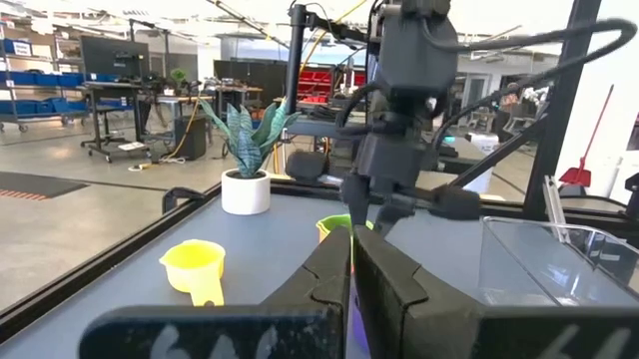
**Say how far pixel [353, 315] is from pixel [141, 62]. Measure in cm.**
approx. 465.6 centimeters

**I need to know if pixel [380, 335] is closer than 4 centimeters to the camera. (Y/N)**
N

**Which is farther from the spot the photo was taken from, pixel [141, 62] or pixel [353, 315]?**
pixel [141, 62]

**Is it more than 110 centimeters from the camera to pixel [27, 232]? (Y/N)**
Y

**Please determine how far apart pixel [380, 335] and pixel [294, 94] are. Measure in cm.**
approx. 123.4 centimeters

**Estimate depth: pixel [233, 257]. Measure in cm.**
approx. 48.5 centimeters

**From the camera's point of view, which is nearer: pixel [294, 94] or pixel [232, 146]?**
pixel [232, 146]

